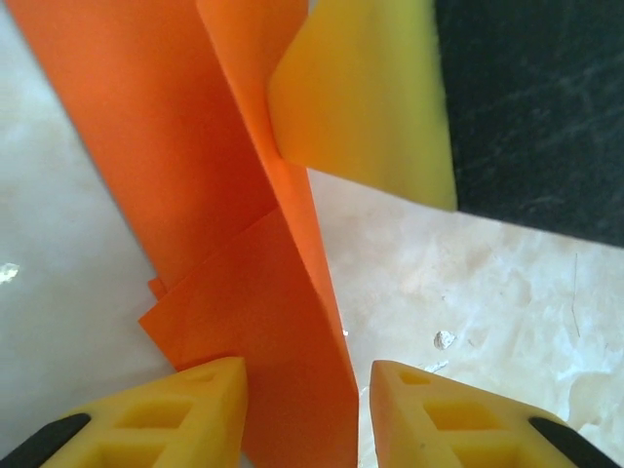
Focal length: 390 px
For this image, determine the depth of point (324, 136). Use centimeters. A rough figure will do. Somewhere near 6 cm.
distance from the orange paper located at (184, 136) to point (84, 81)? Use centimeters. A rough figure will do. 2 cm or so.
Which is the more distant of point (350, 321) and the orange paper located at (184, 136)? Point (350, 321) is the farther one.
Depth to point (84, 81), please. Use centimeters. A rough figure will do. Close to 8 cm.
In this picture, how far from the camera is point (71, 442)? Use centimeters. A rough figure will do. Around 6 cm.
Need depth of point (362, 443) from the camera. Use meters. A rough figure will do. About 0.11 m from the camera.
